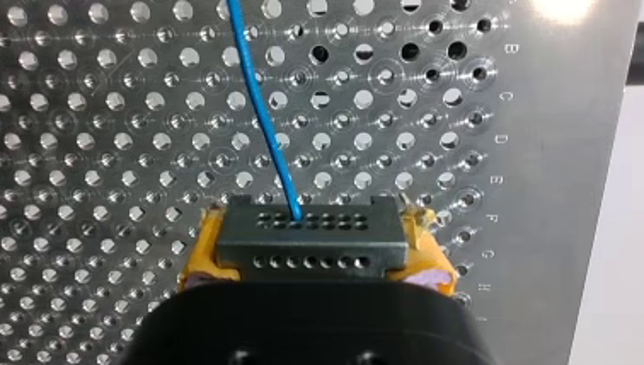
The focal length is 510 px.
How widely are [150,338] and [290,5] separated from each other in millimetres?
180

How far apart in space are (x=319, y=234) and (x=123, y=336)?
23.7 centimetres

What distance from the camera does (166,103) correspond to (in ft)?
0.814

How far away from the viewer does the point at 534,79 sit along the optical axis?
230 mm

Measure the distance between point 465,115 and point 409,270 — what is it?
138 millimetres

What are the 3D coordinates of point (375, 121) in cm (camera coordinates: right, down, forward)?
(2.5, -2.9, 24.3)

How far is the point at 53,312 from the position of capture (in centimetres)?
30.3

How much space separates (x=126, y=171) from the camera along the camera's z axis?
26.4cm

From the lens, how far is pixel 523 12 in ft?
0.722

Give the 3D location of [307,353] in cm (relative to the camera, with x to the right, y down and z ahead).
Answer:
(-0.2, 2.6, 7.5)

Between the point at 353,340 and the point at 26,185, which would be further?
the point at 26,185

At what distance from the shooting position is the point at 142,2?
23.1cm

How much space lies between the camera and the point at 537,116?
236mm

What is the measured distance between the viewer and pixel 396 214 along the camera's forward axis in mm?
125

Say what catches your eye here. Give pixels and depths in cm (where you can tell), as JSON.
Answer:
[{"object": "connector", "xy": [307, 234], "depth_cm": 11.7}, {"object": "blue cable", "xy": [256, 98]}]

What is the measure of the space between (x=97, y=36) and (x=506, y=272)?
0.232 meters

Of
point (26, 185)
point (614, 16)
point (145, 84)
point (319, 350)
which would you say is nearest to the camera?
point (319, 350)

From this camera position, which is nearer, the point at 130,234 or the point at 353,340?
the point at 353,340
